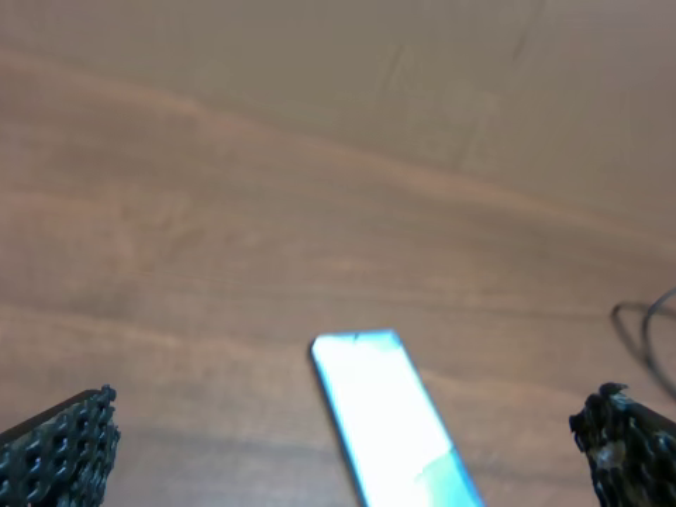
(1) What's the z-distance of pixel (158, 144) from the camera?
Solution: 0.481 m.
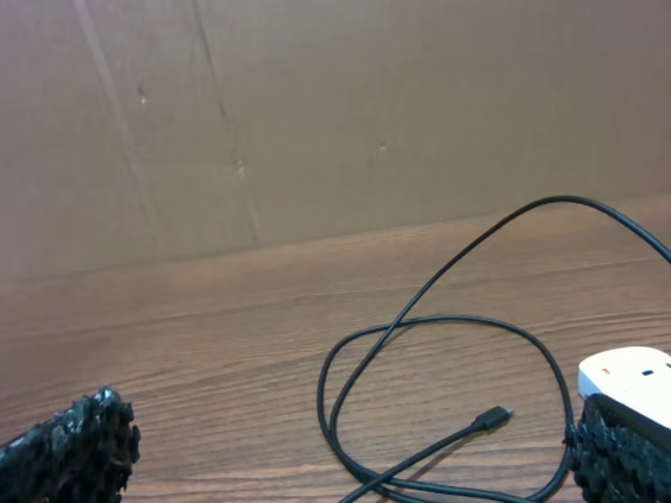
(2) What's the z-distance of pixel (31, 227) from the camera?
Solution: 0.674 m.
